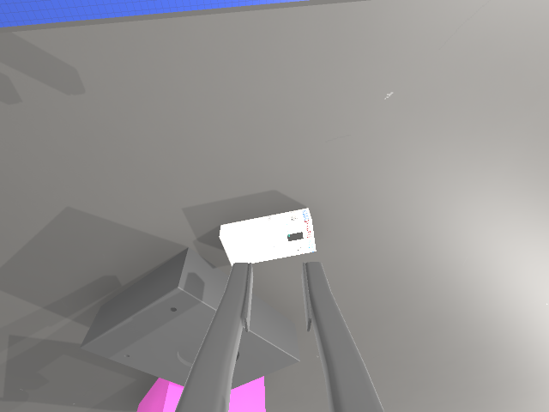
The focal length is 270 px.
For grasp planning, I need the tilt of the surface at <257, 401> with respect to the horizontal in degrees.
90
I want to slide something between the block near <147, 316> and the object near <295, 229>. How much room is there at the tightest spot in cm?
2.0
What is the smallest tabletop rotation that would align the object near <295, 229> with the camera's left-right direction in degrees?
11
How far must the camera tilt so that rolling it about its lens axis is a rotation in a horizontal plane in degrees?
36
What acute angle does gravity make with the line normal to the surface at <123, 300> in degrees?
90
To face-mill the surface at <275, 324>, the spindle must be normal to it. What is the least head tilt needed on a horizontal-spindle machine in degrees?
0
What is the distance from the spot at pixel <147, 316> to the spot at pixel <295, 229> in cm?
11.9
